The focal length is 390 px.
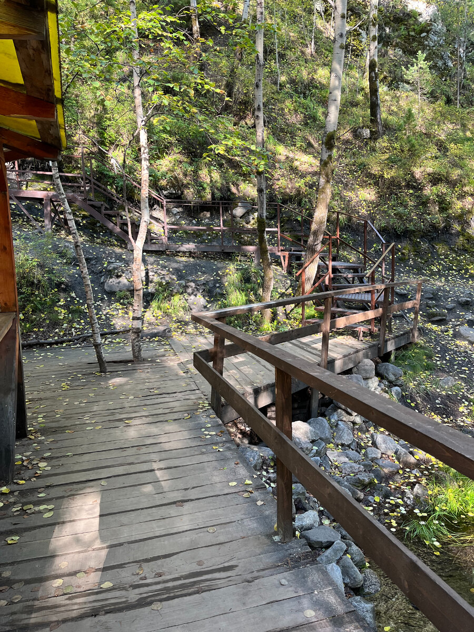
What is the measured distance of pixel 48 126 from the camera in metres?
3.07

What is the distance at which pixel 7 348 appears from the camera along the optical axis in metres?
3.32

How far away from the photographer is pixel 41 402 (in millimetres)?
4770

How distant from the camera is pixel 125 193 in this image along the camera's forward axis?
35.1ft

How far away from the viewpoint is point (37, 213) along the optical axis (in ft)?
39.9

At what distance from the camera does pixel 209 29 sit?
18.5 metres

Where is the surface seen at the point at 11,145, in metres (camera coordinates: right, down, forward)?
(-2.36, -1.79, 4.10)

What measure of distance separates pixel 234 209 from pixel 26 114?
11.7m

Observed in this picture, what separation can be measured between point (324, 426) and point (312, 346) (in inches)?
73.9

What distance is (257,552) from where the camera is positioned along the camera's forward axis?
224 cm

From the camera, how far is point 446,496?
4320 mm

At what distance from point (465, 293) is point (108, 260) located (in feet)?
32.9

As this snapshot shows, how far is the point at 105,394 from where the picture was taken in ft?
16.5

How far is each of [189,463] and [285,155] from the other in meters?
14.1

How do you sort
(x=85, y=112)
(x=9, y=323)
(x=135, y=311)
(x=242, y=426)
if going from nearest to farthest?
(x=9, y=323)
(x=242, y=426)
(x=135, y=311)
(x=85, y=112)

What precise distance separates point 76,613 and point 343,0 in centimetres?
1055

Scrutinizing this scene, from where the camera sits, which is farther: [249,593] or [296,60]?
[296,60]

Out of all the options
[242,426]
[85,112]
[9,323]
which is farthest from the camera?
[85,112]

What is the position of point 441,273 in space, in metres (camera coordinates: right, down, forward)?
(6.67, -1.39, 12.79)

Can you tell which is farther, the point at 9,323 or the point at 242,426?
the point at 242,426

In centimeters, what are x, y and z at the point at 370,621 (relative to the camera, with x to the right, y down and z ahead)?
(79, 181, 232)

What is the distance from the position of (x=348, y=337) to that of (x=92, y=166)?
10.4m
